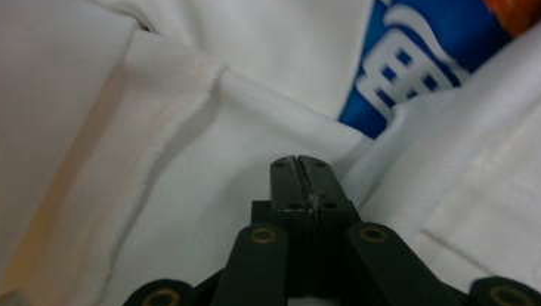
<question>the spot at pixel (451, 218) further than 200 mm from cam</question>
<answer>No</answer>
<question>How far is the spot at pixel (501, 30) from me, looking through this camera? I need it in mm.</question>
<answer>155 mm</answer>
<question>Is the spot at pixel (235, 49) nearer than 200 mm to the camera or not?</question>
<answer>Yes</answer>
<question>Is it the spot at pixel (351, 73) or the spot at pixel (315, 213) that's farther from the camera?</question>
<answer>The spot at pixel (351, 73)</answer>
